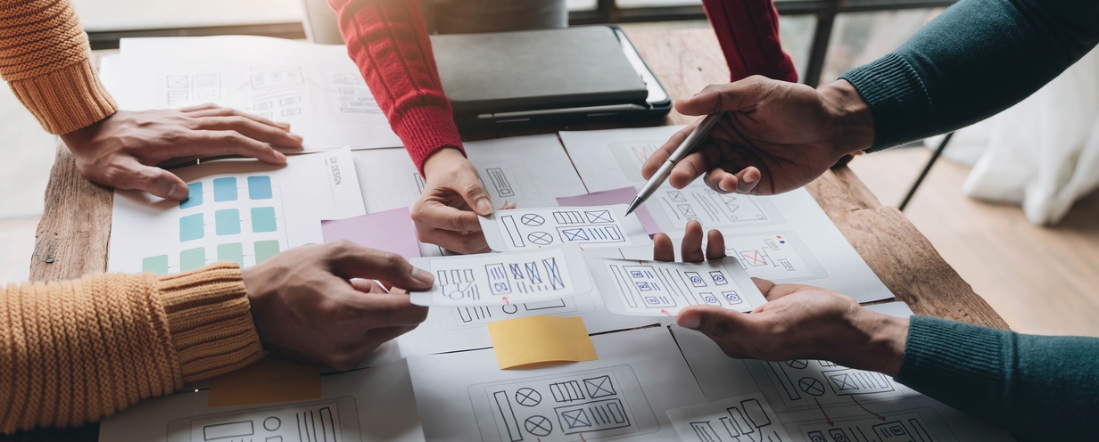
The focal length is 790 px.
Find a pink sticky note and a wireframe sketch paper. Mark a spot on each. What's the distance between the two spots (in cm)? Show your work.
Pink sticky note: pixel (615, 200), depth ≈ 63.8 cm
Wireframe sketch paper: pixel (742, 218), depth ≈ 63.3 cm
Gap across the image ≈ 10.3 cm
Depth gap = 63.8 - 63.3 = 0.5 cm
Straight-line distance = √(gap across the image² + depth gap²) = √(10.3² + 0.5²) = 10.3 cm
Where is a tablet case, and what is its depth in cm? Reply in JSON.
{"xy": [536, 70], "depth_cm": 71.3}
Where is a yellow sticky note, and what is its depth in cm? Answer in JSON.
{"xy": [266, 383], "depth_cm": 46.7}
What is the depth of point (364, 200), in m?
0.612
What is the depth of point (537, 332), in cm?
50.9
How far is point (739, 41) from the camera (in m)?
0.753
